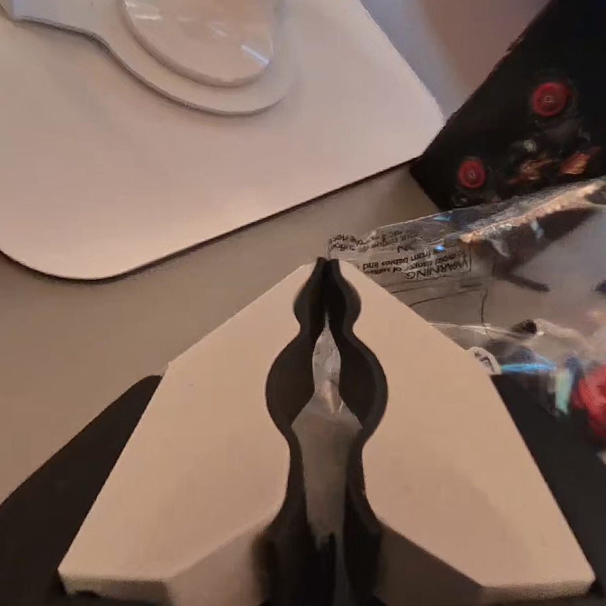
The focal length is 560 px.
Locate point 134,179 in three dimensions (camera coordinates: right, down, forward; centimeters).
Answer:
(-5.8, -4.2, 19.9)

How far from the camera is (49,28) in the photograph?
21.3 cm

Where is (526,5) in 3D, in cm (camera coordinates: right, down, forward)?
(16.5, -21.8, 41.8)

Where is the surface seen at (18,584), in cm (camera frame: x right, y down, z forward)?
(-3.2, 3.2, 6.4)

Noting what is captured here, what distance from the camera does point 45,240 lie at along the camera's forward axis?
17.6 centimetres

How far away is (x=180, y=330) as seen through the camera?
18.4 cm

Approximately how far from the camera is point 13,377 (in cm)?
15.7

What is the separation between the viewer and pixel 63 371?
163mm

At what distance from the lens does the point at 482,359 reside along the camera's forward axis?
183 mm

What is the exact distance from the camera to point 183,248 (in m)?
0.195

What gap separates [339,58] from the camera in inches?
11.09

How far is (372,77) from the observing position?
0.287 meters
